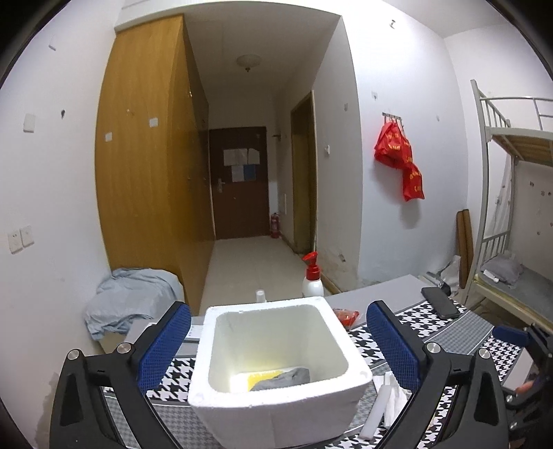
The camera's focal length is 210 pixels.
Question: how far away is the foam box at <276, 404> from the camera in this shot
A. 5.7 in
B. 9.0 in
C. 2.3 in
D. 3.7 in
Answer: A. 5.7 in

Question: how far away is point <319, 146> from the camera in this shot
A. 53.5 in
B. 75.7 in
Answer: B. 75.7 in

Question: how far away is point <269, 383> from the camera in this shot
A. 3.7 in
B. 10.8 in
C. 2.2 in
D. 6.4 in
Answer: B. 10.8 in

